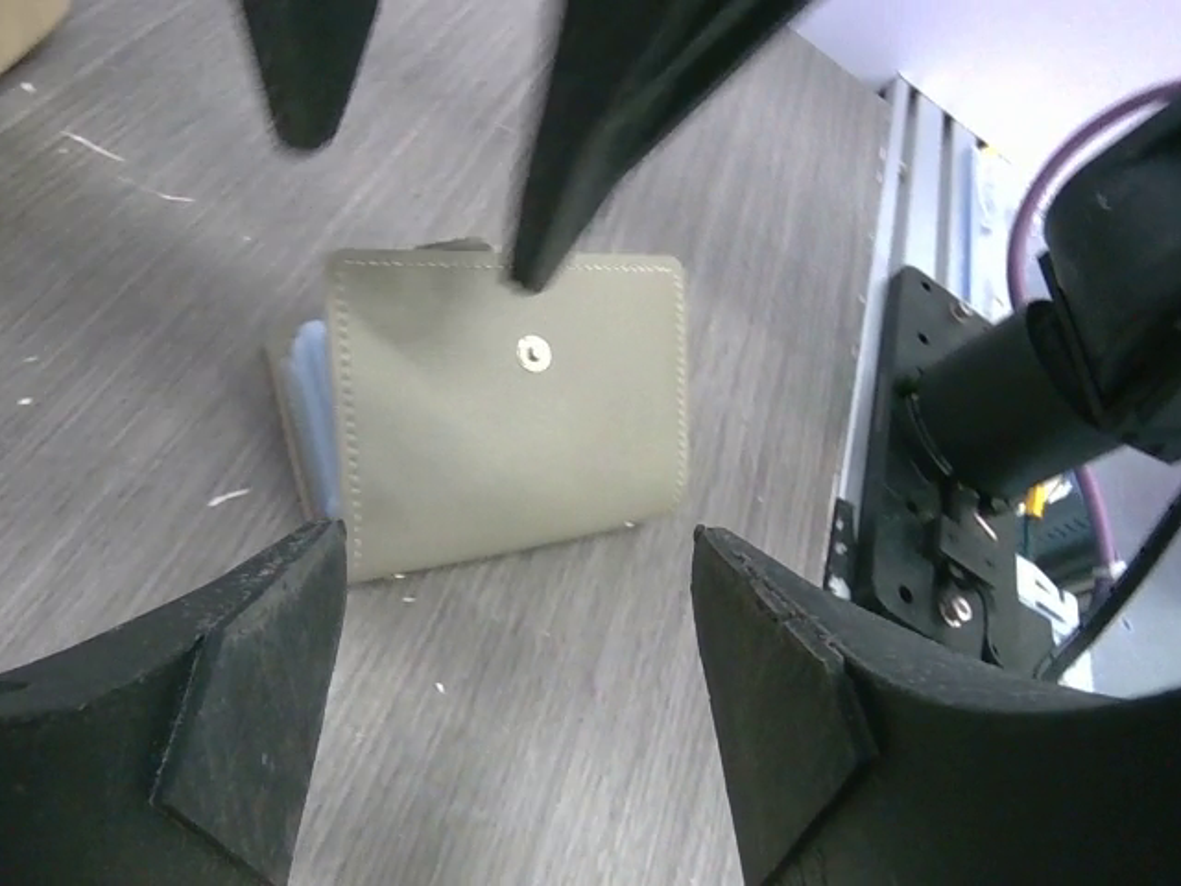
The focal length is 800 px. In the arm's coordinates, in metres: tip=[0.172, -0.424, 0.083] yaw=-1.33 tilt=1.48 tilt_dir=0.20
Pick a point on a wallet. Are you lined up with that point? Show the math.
Wallet: pixel (484, 401)
Going straight down, the gripper lands at: (413, 653)
Error right in the picture ≈ 0.001 m
Error up in the picture ≈ 0.050 m
Picture right, in the arm's axes = (cos(yaw), sin(yaw)) = (cos(-1.33), sin(-1.33)) = (0.238, -0.971)
Picture up, in the arm's axes = (-sin(yaw), cos(yaw)) = (0.971, 0.238)
Move = error right × picture right + error up × picture up = 0.001 × (0.238, -0.971) + 0.050 × (0.971, 0.238) = (0.049, 0.011) m
New position = tip + move = (0.172, -0.424) + (0.049, 0.011) = (0.221, -0.413) m
Distance to move = √(0.049² + 0.011²) = 0.050 m
Lined up (within 0.02 m)? 0.050 ≥ 0.02, so no
